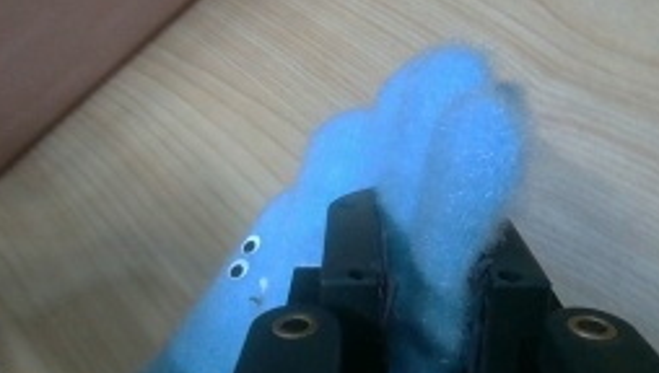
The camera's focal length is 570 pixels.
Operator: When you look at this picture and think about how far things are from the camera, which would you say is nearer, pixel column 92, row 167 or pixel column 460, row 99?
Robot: pixel column 460, row 99
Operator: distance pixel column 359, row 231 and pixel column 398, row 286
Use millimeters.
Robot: 10
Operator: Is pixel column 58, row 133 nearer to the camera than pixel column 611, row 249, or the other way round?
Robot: pixel column 611, row 249
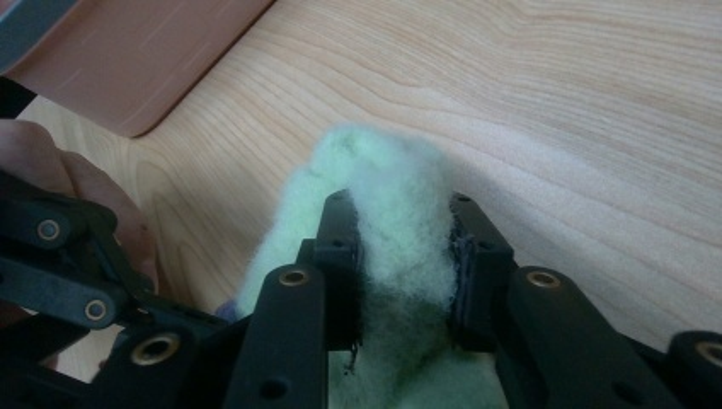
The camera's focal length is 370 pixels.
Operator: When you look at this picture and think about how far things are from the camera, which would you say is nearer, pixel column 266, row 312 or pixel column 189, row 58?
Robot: pixel column 266, row 312
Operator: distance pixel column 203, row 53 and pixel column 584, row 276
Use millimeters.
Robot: 246
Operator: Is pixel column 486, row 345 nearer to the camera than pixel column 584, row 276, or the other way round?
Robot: pixel column 486, row 345
